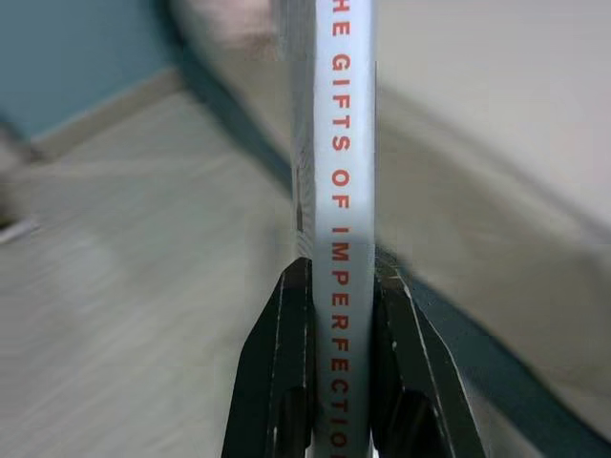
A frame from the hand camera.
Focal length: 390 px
the white book at (343, 190) camera distance (centimeters) = 7.1
depth to the spot at pixel (229, 186) (centimeters) = 94.2
straight-line distance the spot at pixel (82, 27) to the white book at (343, 190) (centimeters) = 103.4
farther of the spot at pixel (329, 163) and the spot at pixel (140, 13) = spot at pixel (140, 13)
the spot at pixel (340, 337) range from camera (centimeters) = 7.3
the spot at pixel (82, 27) vs the spot at pixel (322, 29) nearer camera = spot at pixel (322, 29)
spatial distance the spot at pixel (140, 13) to the spot at pixel (329, 163) (centimeters) = 105.2
depth of the spot at pixel (41, 379) (centimeters) = 80.2
